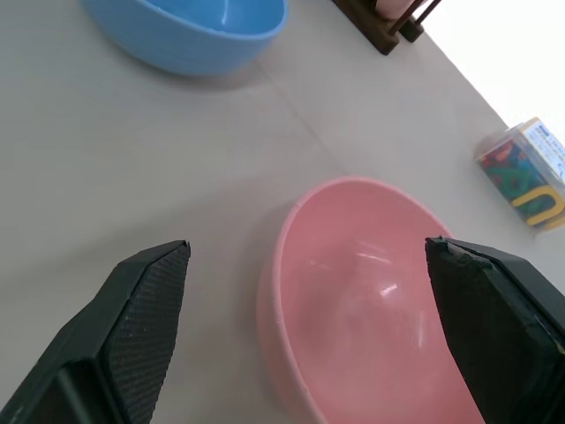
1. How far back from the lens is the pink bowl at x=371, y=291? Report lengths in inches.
8.5 inches
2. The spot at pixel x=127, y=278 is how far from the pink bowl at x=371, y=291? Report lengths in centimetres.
17.4 centimetres
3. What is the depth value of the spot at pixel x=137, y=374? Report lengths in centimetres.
6.6 centimetres
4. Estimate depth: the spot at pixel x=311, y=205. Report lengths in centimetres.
16.3 centimetres
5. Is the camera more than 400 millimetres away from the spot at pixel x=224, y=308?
no
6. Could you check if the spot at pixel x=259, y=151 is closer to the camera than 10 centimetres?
no
